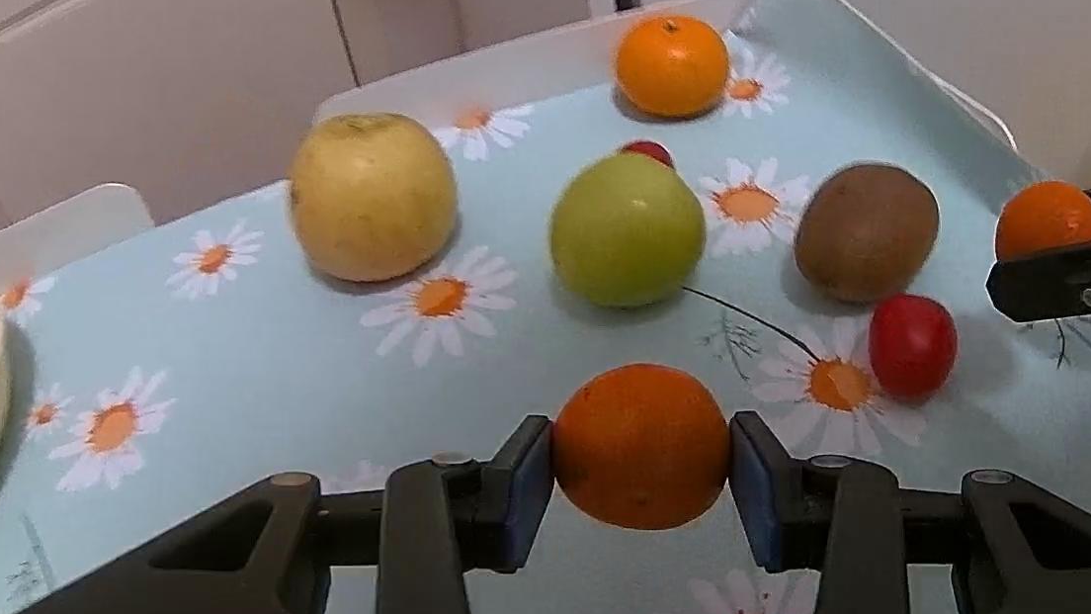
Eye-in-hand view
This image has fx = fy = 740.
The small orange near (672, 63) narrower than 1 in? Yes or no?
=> no
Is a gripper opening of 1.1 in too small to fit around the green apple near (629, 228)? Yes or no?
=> yes
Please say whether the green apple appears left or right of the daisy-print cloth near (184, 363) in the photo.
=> right
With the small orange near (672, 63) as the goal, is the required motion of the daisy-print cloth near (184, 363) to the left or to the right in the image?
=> right
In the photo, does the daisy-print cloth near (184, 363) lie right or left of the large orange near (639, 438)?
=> left
